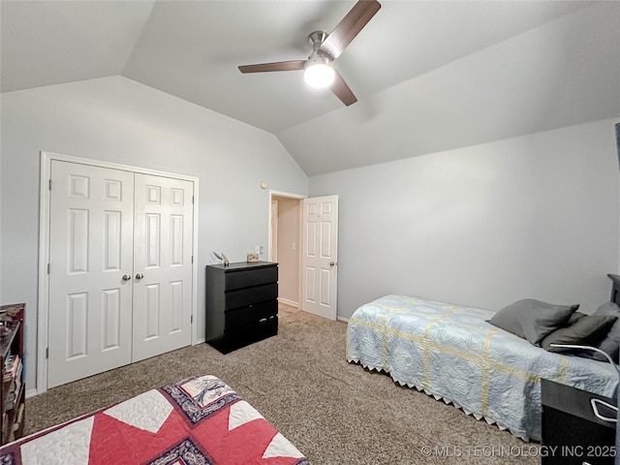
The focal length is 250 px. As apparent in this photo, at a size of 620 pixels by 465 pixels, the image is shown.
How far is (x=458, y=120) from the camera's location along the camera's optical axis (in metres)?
2.65

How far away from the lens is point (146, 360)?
260 cm

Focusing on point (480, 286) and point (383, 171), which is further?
point (383, 171)

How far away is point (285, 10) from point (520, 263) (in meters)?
3.11

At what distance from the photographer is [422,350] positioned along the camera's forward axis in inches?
85.2

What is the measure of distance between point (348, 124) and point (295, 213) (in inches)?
75.2

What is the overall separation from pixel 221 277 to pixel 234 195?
3.83ft

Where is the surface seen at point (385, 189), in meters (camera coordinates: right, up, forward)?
(1.10, 0.63, 3.59)

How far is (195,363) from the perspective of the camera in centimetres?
256

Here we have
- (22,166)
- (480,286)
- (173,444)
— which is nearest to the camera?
(173,444)

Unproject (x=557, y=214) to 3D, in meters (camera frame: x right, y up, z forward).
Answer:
(2.39, 0.17, 2.36)

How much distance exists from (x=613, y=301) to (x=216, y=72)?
13.2ft

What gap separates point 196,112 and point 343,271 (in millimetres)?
3046

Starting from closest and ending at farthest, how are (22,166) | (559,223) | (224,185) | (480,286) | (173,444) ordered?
1. (173,444)
2. (22,166)
3. (559,223)
4. (480,286)
5. (224,185)

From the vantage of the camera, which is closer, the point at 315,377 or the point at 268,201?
the point at 315,377

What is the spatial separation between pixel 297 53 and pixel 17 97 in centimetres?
230

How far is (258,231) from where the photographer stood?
367cm

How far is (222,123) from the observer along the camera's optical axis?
323 cm

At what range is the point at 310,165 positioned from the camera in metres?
4.20

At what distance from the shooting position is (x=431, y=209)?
3.15 metres

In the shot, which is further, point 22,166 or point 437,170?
point 437,170

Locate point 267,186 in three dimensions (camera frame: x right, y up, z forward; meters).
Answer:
(-0.65, 0.71, 3.80)

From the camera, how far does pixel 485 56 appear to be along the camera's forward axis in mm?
2027
